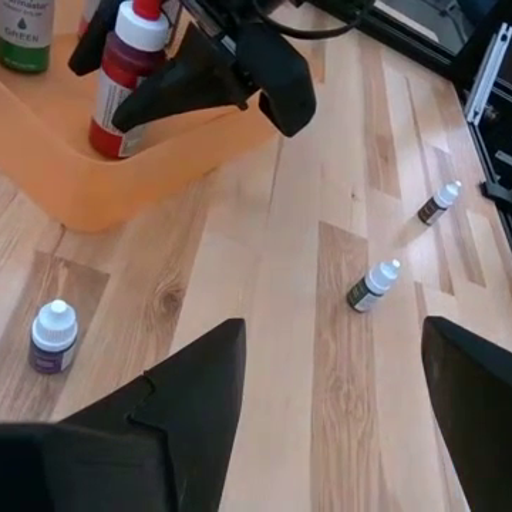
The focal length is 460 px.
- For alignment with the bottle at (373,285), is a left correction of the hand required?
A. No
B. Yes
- A
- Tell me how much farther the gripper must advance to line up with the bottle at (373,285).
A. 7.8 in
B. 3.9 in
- A
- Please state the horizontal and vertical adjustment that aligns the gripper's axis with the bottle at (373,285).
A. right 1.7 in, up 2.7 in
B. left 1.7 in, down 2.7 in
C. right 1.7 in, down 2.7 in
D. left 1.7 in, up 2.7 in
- C
